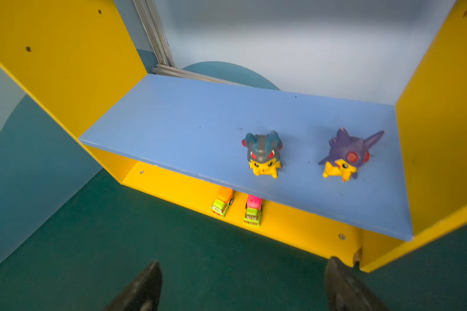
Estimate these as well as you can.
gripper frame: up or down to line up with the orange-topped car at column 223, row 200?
down
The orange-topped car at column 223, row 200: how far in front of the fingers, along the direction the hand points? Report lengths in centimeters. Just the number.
23.1
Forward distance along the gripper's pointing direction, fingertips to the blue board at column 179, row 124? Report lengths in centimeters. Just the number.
26.4
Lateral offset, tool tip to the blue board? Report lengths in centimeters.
10.1 left
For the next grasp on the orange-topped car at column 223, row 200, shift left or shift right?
left
